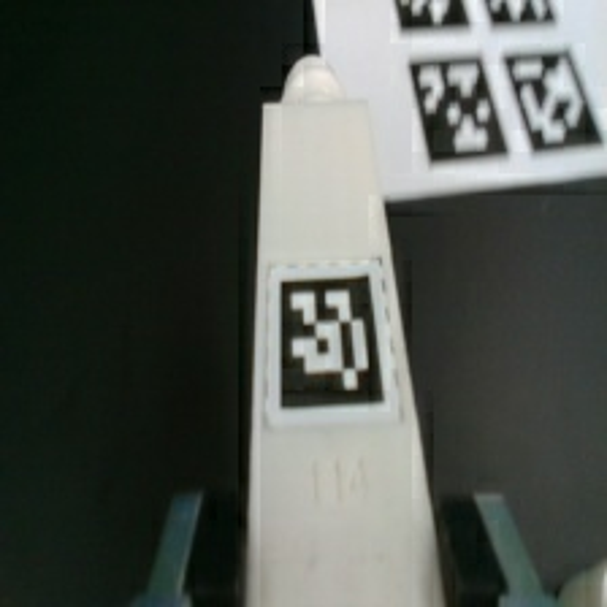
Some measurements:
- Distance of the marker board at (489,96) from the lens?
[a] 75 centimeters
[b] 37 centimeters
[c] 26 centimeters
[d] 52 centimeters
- c
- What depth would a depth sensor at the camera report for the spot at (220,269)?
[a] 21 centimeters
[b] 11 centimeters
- a
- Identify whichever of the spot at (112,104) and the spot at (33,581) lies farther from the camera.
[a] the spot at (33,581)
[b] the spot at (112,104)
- b
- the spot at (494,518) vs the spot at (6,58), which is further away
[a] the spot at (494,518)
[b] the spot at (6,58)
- b
